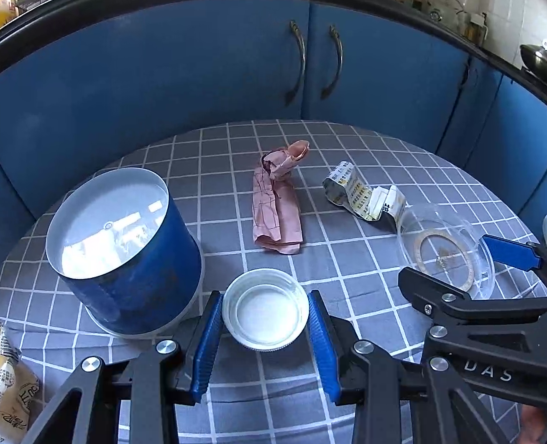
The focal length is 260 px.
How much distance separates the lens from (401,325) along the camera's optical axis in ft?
0.415

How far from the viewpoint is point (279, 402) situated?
100mm

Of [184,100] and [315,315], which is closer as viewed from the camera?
[315,315]

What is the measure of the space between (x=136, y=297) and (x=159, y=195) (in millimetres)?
48

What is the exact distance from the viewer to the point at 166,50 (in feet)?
0.614

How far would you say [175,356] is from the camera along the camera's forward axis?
0.069 meters

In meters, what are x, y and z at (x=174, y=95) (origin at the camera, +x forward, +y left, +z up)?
(0.226, 0.098, 0.130)

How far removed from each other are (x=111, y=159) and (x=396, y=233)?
0.890 ft

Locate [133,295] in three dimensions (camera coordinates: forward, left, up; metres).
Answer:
(0.097, 0.061, -0.031)

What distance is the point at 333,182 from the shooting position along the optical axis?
0.576ft

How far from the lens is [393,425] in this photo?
0.135ft

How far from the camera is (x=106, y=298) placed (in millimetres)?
90

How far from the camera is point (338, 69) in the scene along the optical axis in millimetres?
300

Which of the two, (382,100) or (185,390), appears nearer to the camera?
(185,390)

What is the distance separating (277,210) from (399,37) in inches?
17.01

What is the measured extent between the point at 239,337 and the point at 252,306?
18mm

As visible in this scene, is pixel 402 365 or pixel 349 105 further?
pixel 349 105

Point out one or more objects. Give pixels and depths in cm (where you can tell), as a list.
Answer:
- white screw cap [265, 310]: 12.3 cm
- table [349, 304]: 13.5 cm
- crumpled snack wrapper [4, 381]
- blue bin [128, 258]: 8.8 cm
